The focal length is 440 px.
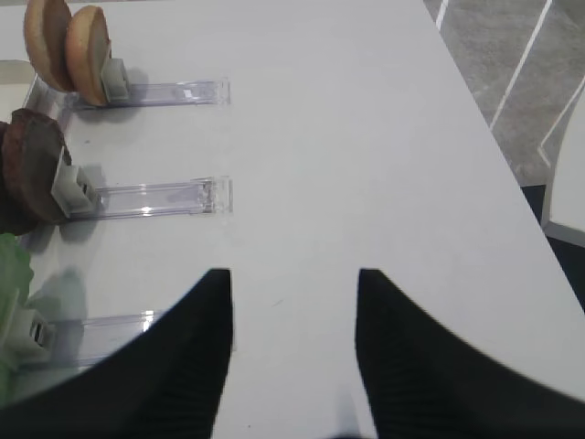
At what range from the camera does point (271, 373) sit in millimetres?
295

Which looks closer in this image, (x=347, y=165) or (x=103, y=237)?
(x=103, y=237)

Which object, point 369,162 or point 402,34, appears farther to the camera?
point 402,34

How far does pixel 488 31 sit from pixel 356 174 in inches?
73.37

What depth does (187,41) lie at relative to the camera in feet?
1.73

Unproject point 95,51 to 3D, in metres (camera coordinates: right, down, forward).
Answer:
(-0.173, -0.133, 0.390)

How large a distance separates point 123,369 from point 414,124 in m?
0.43

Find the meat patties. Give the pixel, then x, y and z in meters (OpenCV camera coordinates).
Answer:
(32,164), at (-0.176, -0.028, 0.302)

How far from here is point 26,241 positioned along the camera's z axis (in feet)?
1.12

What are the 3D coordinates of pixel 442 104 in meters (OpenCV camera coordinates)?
(0.158, -0.108, 0.479)

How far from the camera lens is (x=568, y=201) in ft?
1.33

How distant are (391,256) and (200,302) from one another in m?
0.28

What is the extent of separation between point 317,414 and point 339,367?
1.31 inches

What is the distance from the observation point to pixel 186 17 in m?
0.55

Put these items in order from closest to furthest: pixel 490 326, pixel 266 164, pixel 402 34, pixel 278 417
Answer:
pixel 278 417 → pixel 490 326 → pixel 266 164 → pixel 402 34

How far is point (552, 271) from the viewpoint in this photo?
0.36m

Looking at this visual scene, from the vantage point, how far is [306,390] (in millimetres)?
291

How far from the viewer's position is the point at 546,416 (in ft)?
0.18
